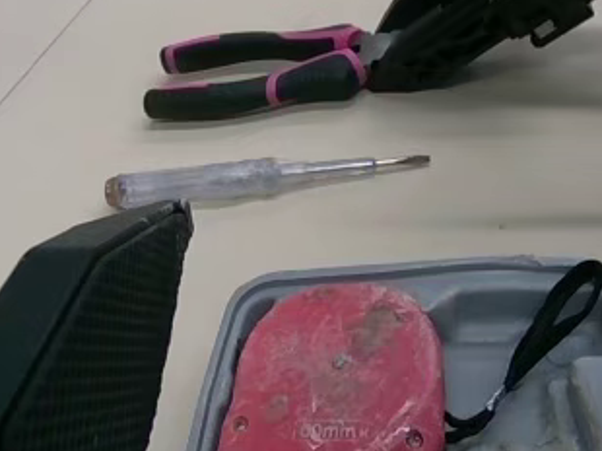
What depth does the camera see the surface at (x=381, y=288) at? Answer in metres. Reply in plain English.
In camera coordinates, the surface at (x=381, y=288) has a depth of 0.237 metres.
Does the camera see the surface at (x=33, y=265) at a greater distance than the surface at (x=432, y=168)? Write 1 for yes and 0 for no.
0
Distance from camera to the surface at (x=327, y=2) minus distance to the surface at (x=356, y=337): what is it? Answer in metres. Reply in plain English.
The range offset of the surface at (x=327, y=2) beyond the surface at (x=356, y=337) is 0.194 metres.
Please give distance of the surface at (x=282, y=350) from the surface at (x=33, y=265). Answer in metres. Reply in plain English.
In the real scene, the surface at (x=282, y=350) and the surface at (x=33, y=265) are separated by 0.158 metres, point to point.
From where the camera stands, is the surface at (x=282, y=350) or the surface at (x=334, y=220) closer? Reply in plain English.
Comparing the surface at (x=282, y=350) and the surface at (x=334, y=220), the smaller distance from the camera belongs to the surface at (x=282, y=350).
